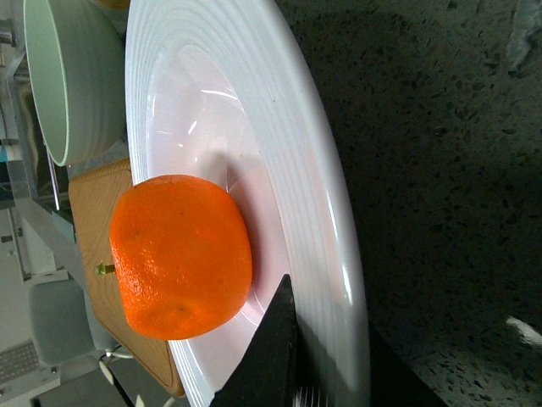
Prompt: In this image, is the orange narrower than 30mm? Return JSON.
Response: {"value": false}

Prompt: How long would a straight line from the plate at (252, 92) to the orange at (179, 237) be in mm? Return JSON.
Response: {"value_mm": 75}

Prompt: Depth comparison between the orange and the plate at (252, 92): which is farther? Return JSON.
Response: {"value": "orange"}

